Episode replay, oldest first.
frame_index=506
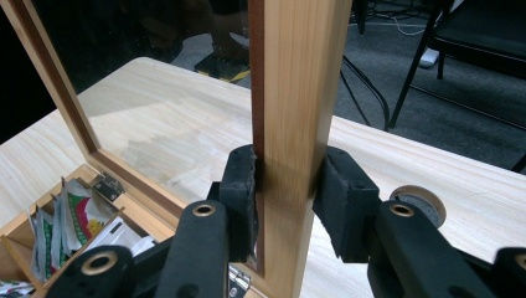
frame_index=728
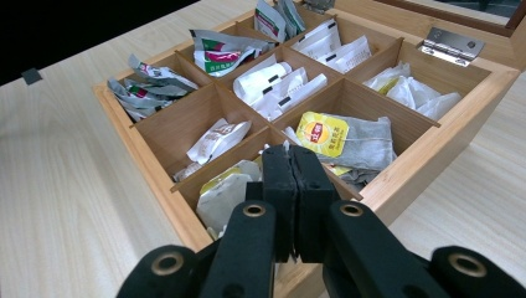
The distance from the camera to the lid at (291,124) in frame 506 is 0.08 meters.
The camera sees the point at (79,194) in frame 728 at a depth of 0.25 meters.
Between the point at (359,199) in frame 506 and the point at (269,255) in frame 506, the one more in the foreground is the point at (359,199) in frame 506.
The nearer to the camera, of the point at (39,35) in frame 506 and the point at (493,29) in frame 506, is the point at (39,35) in frame 506.
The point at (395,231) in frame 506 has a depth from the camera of 0.06 meters.
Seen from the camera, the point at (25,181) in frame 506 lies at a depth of 0.36 meters.
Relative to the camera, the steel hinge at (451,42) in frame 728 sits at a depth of 0.20 meters.
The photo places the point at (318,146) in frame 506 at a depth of 0.08 meters.
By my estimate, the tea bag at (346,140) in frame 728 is 0.18 meters from the camera.
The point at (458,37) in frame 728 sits 0.20 meters from the camera.
